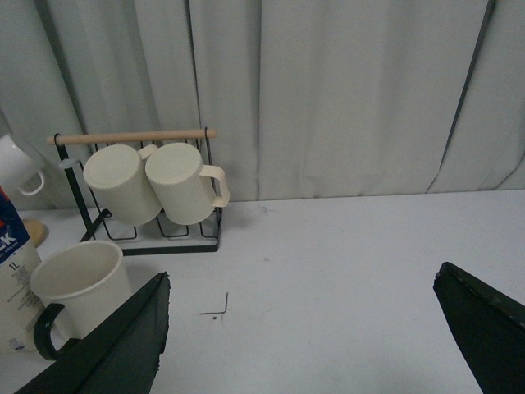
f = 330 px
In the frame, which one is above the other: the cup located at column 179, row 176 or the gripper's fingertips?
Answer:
the cup located at column 179, row 176
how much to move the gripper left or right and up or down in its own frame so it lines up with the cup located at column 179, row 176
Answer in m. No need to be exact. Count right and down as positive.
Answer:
(-0.12, 0.11)
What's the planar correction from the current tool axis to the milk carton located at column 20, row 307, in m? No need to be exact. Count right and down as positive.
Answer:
(-0.27, 0.21)
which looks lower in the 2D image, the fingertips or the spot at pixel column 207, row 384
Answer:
the spot at pixel column 207, row 384
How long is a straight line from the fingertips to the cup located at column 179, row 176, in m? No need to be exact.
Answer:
0.34
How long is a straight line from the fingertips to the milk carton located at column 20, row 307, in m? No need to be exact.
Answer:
0.38
